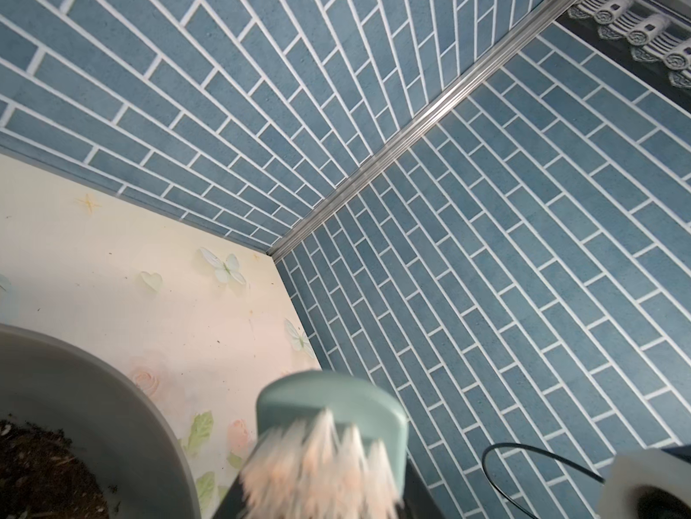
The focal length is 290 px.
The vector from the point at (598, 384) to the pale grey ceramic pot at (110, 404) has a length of 70 cm.
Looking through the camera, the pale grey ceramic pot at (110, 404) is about 16 cm away.
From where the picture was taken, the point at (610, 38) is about 64 cm away.
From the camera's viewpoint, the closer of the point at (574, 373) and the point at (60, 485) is the point at (60, 485).
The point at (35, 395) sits 15 cm from the camera.
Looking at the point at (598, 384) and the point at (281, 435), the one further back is the point at (598, 384).
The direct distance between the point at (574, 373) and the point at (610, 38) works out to 62 cm.
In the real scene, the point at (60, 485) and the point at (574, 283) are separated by 74 cm, point to point.
